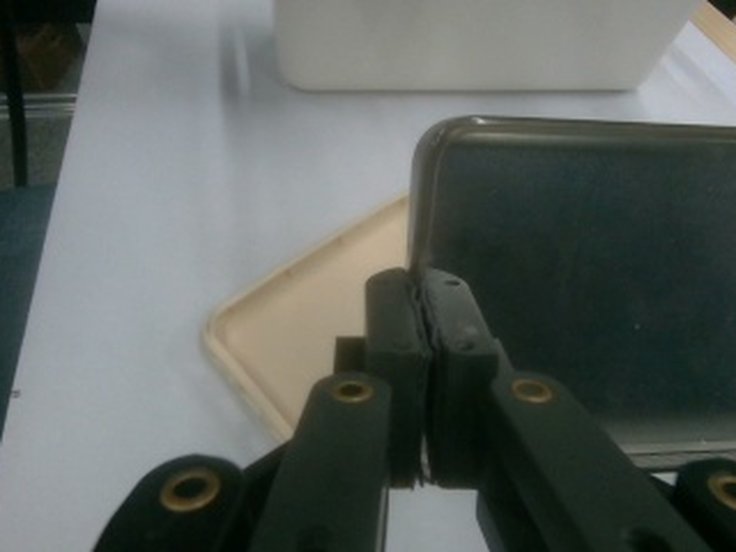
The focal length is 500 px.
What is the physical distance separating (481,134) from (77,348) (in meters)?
0.182

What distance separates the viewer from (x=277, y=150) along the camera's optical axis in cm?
28.3

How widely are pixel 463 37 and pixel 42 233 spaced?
27.0 cm

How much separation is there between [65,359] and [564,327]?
0.187 m

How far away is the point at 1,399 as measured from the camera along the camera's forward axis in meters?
0.255

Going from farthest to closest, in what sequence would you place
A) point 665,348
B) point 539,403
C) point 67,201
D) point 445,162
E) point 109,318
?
point 67,201 > point 109,318 > point 665,348 > point 445,162 > point 539,403

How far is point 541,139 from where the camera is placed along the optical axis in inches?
4.34

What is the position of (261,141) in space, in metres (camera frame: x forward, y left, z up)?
(0.285, 0.061, 0.077)

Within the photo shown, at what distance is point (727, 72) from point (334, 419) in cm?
48.3

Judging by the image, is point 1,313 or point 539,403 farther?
point 1,313

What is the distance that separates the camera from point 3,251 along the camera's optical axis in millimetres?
273

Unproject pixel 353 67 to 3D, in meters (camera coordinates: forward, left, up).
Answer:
(0.302, 0.009, 0.126)

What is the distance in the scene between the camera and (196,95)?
0.993 feet

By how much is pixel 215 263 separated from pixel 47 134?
103.3cm

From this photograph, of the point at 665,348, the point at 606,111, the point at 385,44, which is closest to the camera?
the point at 665,348

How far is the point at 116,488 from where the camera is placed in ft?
0.572

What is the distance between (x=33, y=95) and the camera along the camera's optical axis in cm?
108.1

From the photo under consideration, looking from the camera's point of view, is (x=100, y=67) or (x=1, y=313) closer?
(x=1, y=313)

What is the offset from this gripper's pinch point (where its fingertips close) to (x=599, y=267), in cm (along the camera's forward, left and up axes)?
(1.1, -4.9, 0.8)

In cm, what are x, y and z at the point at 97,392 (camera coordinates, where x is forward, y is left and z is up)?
(19.3, 10.5, -4.5)

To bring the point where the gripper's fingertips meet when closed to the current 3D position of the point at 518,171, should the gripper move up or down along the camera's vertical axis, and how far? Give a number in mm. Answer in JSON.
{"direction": "up", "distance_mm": 30}

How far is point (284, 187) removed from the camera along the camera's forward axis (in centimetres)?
26.7

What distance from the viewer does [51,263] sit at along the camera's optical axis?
0.224m

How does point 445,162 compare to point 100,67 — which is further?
point 100,67

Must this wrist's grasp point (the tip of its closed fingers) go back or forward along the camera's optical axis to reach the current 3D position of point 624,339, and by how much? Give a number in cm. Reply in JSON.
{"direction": "forward", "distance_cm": 1.9}

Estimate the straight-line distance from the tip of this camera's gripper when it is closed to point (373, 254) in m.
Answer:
0.137
